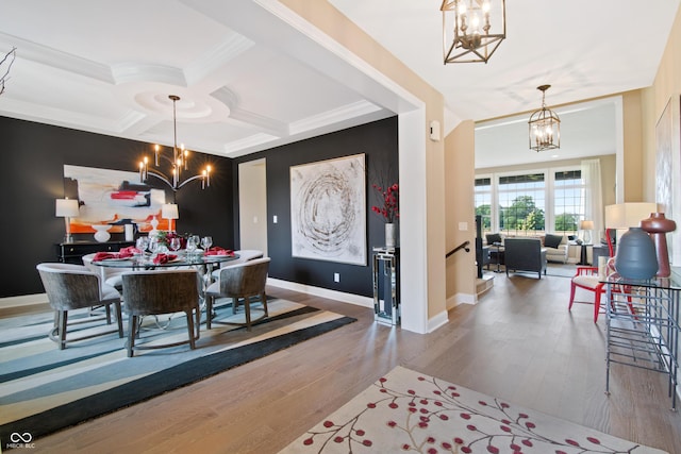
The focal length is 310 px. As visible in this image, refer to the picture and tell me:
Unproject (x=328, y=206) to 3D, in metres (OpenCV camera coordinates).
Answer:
(-0.19, -0.31, 4.72)

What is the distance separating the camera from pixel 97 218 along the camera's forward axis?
15.9ft

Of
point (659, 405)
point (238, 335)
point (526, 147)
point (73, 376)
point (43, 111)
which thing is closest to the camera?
point (659, 405)

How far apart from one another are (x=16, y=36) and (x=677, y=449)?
5276mm

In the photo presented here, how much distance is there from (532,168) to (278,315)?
30.0ft

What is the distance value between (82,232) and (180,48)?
3.61 meters

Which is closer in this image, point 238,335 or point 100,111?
point 238,335

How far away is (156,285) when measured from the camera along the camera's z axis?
8.80 ft

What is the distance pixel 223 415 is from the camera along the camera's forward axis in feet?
6.33

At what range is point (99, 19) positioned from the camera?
2359 millimetres

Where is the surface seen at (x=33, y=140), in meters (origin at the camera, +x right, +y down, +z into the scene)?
(-4.37, -1.23, 4.40)

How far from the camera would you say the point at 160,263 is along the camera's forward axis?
310 centimetres

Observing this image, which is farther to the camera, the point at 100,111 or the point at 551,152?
the point at 551,152

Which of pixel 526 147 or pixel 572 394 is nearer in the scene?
pixel 572 394

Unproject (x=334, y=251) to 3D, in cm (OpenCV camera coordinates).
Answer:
(-9, 37, 469)

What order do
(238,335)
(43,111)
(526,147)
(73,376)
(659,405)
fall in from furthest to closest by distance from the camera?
(526,147)
(43,111)
(238,335)
(73,376)
(659,405)

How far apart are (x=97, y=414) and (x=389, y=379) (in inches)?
75.8

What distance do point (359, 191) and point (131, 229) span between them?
3822 millimetres

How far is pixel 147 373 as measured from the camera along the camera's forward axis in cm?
242

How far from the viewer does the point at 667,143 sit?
2.43m

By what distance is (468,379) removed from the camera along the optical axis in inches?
91.4

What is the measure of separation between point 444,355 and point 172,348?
2.49 metres

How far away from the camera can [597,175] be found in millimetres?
8367
